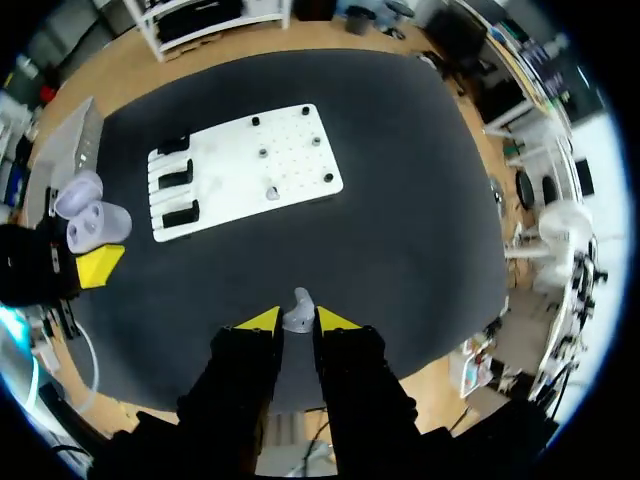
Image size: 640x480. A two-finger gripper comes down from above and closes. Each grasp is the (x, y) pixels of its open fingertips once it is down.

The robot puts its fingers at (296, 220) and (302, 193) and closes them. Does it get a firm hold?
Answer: No

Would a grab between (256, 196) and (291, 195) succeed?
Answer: Yes

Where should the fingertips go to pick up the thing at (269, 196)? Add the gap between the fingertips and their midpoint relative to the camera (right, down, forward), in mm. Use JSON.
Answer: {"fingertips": [[259, 202], [286, 195]], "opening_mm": 37, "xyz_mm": [-45, -47, 278]}

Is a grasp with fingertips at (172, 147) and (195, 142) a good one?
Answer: No

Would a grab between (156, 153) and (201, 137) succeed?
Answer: Yes

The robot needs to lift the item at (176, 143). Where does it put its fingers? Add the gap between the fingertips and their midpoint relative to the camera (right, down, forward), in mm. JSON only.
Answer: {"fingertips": [[177, 136], [178, 158]], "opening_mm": 43, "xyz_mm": [-206, -138, 271]}

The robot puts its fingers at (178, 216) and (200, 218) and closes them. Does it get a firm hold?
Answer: No

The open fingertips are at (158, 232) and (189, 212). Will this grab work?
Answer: No

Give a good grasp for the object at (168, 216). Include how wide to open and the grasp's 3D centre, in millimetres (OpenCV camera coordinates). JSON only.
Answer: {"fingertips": [[183, 204], [189, 232]], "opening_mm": 42, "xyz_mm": [-171, -22, 264]}

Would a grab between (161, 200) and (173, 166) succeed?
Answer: Yes

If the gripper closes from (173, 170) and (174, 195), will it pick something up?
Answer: Yes

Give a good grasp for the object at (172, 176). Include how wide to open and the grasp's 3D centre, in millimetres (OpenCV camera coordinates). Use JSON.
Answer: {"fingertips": [[179, 167], [181, 192]], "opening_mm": 42, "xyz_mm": [-188, -80, 267]}

